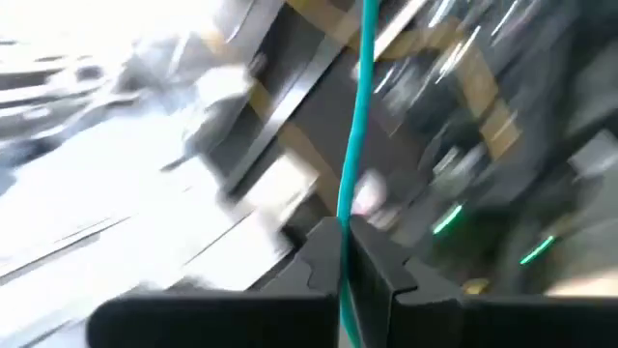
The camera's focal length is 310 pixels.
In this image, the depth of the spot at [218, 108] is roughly 387 centimetres.
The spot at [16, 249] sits 299 centimetres from the camera.
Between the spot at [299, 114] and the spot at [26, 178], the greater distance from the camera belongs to the spot at [299, 114].
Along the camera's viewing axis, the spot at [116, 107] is 301 centimetres out.
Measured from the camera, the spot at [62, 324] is 305 centimetres away.
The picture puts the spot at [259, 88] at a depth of 415 centimetres.
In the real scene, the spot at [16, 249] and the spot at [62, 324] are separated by 85 centimetres, point to point.
